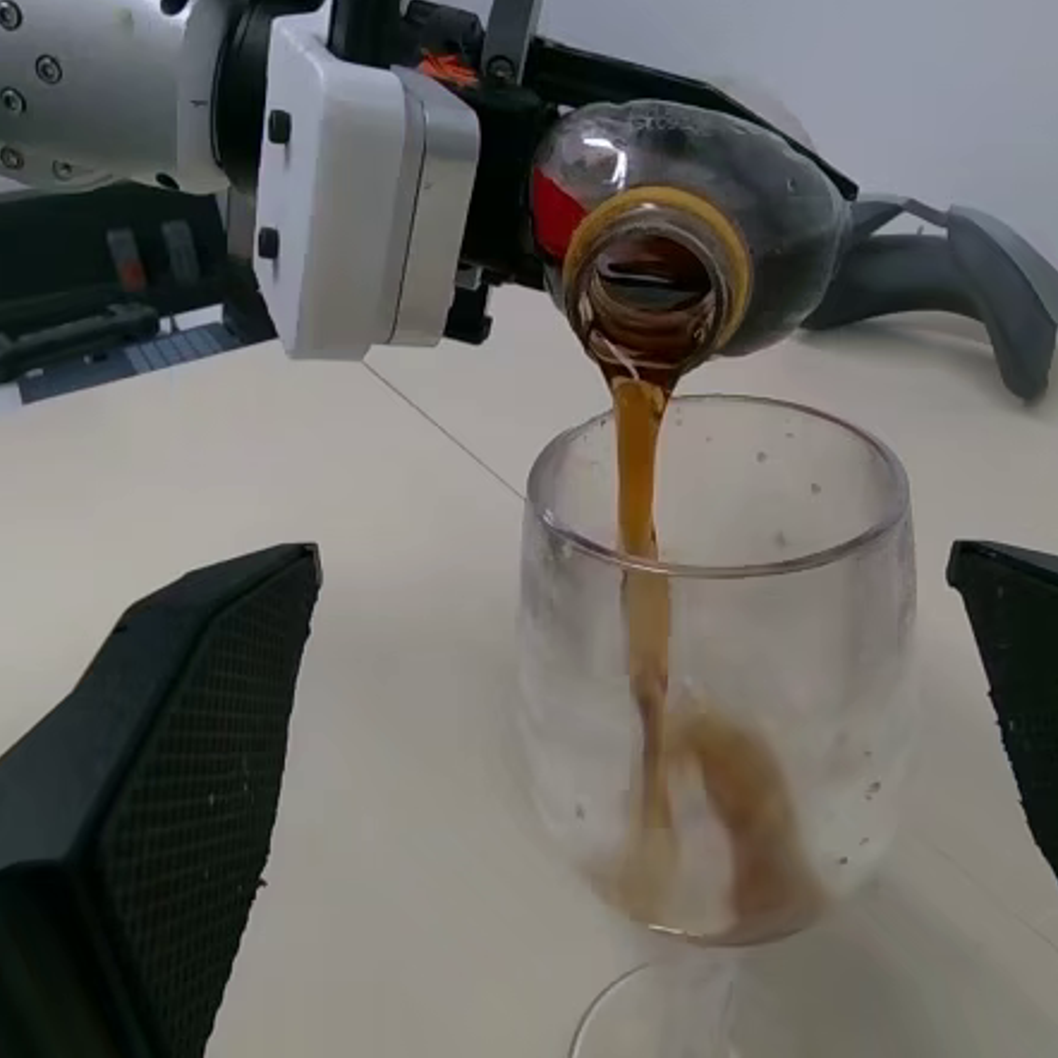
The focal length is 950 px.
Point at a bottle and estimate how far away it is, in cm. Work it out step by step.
Position in the image: (688, 233)
Edge pixels: (690, 108), (690, 367)
Size in pixels = 367 - 108 = 259 px
Real size: about 4.4 cm
Depth = focal length * real size / size in pixels = 950 * 4.4 / 259 = 16.1 cm
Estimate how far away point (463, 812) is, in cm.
31.6
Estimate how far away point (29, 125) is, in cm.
21.0
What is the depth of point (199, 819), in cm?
6.9
